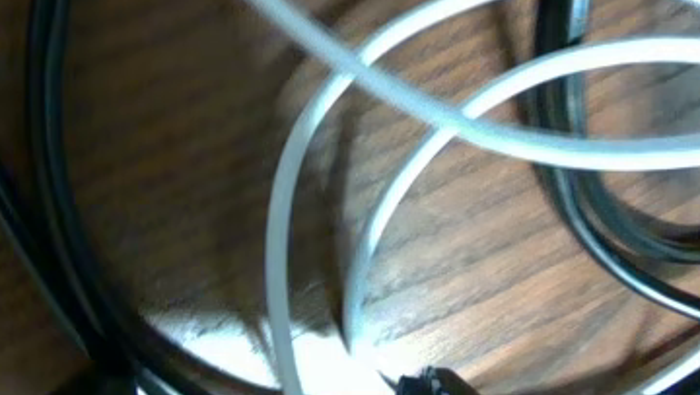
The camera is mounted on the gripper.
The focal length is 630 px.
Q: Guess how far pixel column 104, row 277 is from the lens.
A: 90 mm.
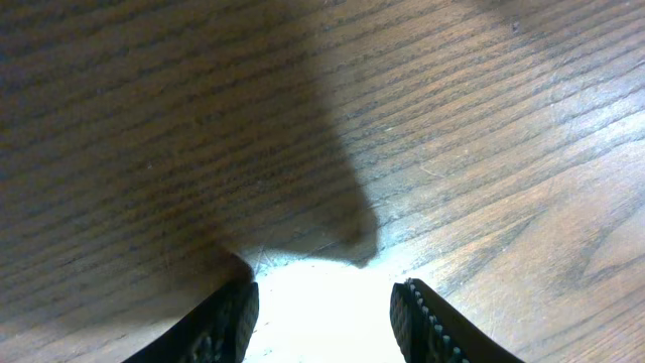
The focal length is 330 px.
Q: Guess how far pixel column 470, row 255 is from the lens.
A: 119 mm.
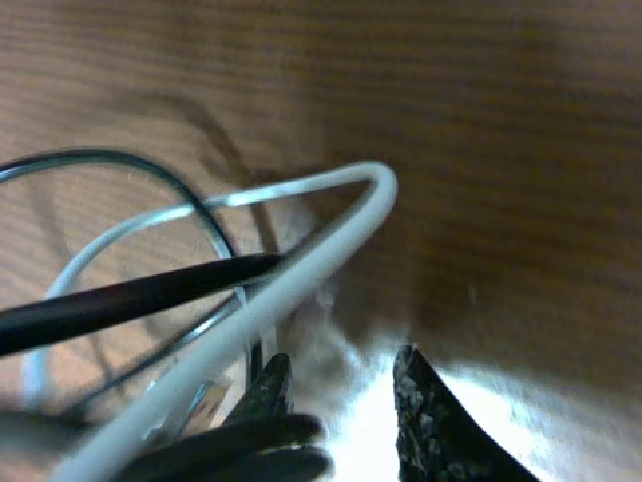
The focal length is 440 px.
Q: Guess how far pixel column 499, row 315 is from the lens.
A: 94 mm.
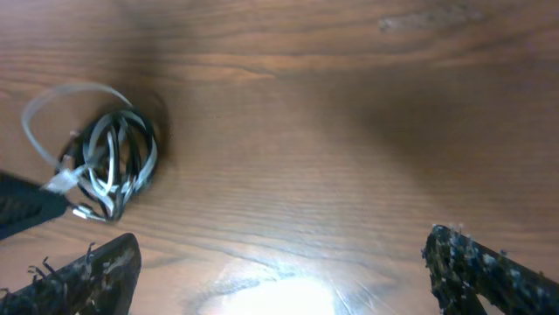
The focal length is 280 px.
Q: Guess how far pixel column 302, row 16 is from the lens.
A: 278 mm.
